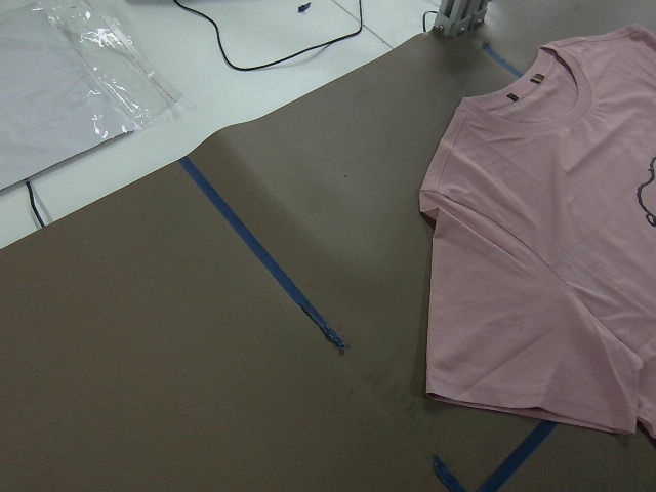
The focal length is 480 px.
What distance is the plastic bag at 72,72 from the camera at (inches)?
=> Approx. 26.4 in.
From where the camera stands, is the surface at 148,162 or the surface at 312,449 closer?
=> The surface at 312,449.
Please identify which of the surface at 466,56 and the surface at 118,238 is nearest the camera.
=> The surface at 118,238.
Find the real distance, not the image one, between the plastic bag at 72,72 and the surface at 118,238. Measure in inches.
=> Approx. 14.9 in.
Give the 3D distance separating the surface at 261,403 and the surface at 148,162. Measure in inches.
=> Approx. 14.8 in.
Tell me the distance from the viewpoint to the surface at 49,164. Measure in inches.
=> Approx. 23.2 in.
